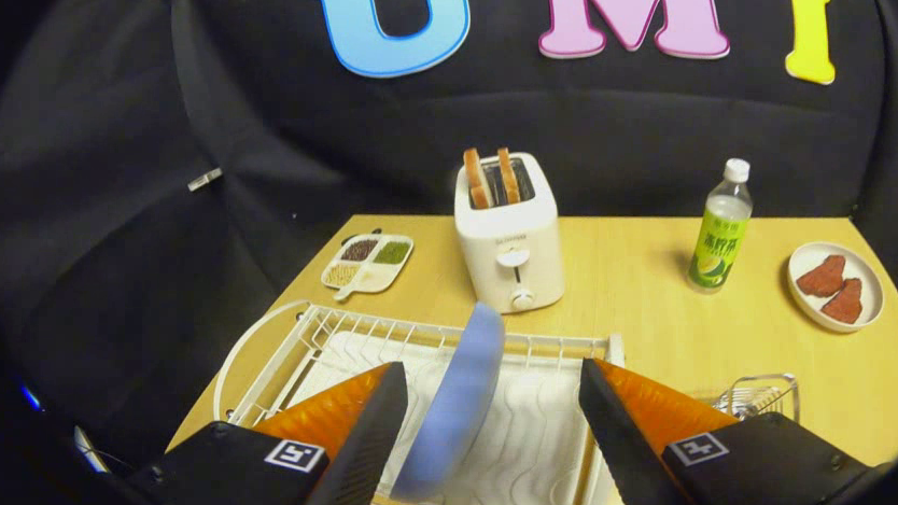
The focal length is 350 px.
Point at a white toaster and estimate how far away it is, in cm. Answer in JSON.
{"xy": [508, 233], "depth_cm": 38.2}
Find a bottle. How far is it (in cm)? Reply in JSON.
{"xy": [728, 200], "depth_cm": 35.0}
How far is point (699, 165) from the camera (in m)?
0.584
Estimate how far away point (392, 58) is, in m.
0.541
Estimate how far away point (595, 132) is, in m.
0.581
